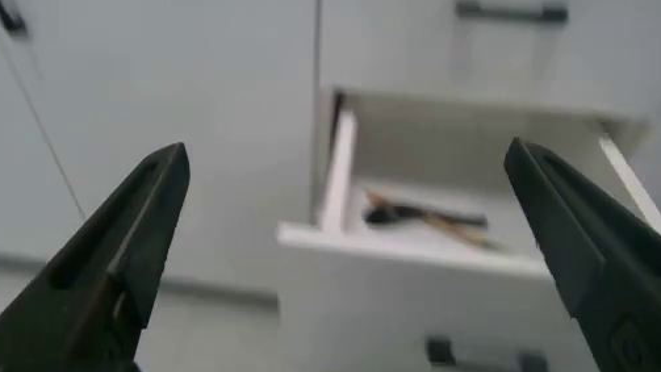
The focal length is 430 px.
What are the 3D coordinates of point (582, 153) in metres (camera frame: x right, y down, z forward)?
(0.317, -0.042, 0.543)

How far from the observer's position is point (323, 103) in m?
0.509

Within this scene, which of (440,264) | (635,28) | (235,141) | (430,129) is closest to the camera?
(440,264)

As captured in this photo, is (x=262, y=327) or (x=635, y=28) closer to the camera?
(x=635, y=28)

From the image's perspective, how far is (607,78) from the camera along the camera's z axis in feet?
1.492

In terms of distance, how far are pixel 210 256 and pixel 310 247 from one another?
0.466 m

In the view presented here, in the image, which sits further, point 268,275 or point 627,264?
point 268,275

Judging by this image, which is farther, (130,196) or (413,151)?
(413,151)

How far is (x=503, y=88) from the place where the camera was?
47.5cm

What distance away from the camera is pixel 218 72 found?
0.494 meters

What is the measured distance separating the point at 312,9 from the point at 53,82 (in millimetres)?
347

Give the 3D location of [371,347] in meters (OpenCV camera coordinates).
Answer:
(0.038, 0.151, 0.404)

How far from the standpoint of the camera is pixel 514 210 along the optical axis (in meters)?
0.607

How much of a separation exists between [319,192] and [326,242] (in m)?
0.300

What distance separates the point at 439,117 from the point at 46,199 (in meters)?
0.665

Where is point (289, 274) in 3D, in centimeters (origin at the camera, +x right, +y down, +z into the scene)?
(-3.2, 6.8, 33.2)

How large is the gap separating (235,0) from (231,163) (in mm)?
222

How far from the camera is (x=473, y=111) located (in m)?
0.734

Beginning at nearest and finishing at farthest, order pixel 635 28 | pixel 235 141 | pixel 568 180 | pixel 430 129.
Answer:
pixel 568 180 → pixel 635 28 → pixel 235 141 → pixel 430 129

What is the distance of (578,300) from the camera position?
0.318 feet

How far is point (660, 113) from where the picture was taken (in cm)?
47.5

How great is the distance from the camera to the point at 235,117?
0.534m

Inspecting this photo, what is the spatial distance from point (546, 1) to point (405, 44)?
0.452ft
